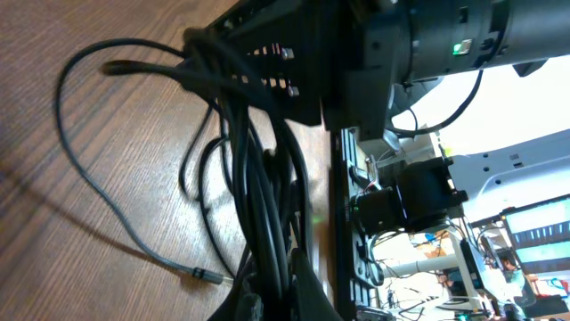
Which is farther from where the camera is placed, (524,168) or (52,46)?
(524,168)

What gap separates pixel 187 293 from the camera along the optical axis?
216mm

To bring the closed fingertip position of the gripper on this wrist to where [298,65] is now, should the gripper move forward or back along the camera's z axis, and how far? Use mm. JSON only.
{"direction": "forward", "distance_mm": 44}

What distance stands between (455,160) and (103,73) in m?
0.39

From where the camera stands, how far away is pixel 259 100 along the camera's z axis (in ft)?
0.35

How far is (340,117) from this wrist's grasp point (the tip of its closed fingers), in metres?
0.09

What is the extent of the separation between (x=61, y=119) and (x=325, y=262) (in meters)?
0.32

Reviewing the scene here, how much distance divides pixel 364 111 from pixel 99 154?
181 mm

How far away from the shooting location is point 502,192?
1.139ft

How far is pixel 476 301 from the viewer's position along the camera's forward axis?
1.01 meters

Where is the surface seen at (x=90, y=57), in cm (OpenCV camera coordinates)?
(-15.2, -8.1, 22.2)

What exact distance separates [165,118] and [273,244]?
8.48 inches

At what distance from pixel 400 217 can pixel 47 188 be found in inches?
15.22

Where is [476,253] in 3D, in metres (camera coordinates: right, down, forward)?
(0.741, 0.360, 1.116)

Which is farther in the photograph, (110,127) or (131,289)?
(110,127)

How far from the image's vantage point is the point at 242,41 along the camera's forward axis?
0.445 feet

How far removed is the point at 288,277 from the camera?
0.247ft

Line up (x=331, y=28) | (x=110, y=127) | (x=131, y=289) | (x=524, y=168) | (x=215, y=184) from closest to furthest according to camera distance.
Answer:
1. (x=331, y=28)
2. (x=131, y=289)
3. (x=110, y=127)
4. (x=215, y=184)
5. (x=524, y=168)

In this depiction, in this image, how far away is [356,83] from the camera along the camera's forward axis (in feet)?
0.43

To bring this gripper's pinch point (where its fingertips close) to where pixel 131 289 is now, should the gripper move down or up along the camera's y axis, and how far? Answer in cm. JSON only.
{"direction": "down", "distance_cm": 5.0}

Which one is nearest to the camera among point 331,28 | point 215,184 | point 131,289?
point 331,28

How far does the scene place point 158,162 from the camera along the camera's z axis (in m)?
0.24

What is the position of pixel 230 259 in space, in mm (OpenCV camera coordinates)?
(-50, 87, 259)

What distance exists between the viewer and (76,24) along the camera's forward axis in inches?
8.79

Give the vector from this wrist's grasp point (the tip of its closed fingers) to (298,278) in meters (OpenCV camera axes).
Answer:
(0.004, -0.005, -0.024)

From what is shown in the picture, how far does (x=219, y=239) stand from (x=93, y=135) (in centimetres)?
12.9
